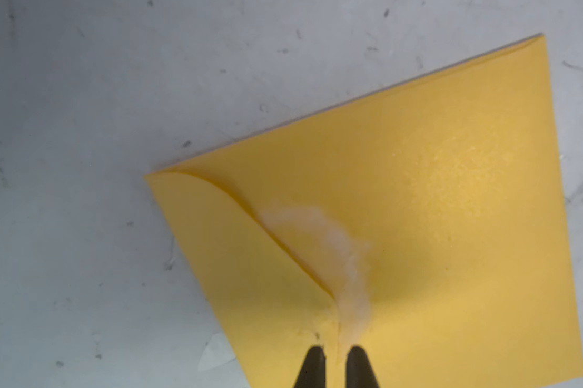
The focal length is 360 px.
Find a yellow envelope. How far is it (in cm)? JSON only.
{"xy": [445, 210], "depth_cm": 10.3}
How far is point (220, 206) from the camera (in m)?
0.10
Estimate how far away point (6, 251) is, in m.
0.10
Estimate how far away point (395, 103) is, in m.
0.09
